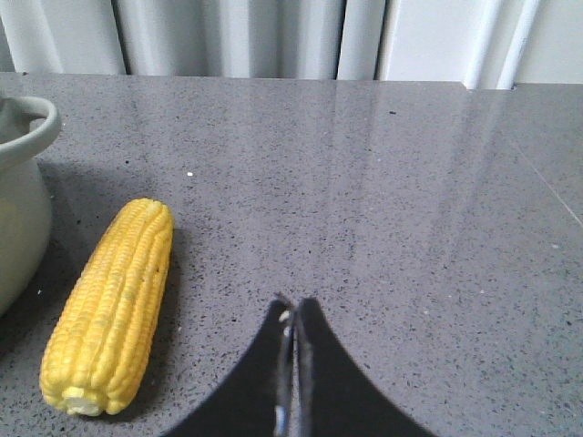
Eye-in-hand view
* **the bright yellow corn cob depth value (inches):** 8.6
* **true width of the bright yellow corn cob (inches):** 1.9
